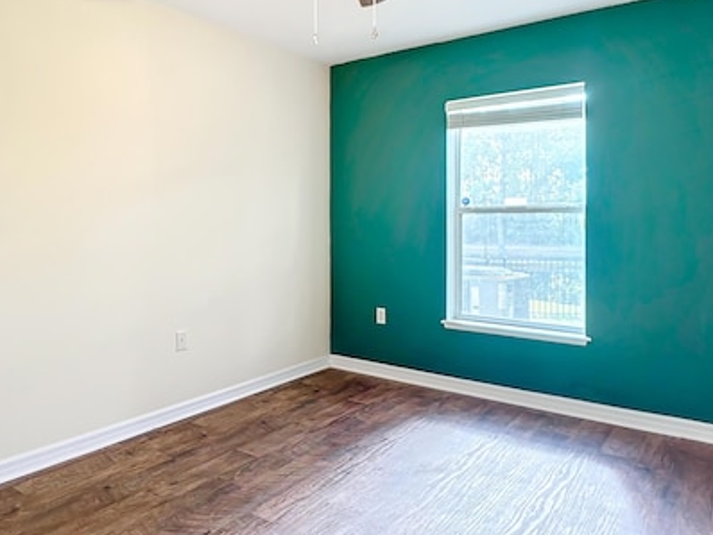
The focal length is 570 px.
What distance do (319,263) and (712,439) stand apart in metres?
2.64

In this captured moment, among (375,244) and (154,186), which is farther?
(375,244)

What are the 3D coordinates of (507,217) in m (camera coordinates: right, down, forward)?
(0.98, -0.34, 3.78)

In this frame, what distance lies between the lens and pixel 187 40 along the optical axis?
10.7 feet

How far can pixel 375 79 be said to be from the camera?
13.8 feet

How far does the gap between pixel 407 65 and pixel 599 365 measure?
234 cm

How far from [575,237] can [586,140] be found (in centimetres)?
58

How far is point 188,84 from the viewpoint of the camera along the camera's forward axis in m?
3.31

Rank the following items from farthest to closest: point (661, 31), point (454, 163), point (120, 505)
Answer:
point (454, 163) → point (661, 31) → point (120, 505)

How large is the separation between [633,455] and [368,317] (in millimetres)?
1953

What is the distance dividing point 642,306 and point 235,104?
273cm

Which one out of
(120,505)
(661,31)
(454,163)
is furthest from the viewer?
(454,163)

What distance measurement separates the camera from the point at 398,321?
4257 mm

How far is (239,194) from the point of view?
372cm

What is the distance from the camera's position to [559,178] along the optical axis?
3552 millimetres

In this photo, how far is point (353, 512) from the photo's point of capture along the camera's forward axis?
2431 mm

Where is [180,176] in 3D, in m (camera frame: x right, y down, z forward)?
(-1.06, -0.55, 3.31)

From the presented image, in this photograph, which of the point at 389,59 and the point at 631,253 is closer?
the point at 631,253

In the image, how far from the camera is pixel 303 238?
14.1ft

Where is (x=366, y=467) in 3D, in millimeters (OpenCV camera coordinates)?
(37, 937, 2842)

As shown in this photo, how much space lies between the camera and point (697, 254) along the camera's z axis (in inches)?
124

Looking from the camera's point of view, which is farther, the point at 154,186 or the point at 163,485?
the point at 154,186

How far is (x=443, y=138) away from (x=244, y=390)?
2.18 meters
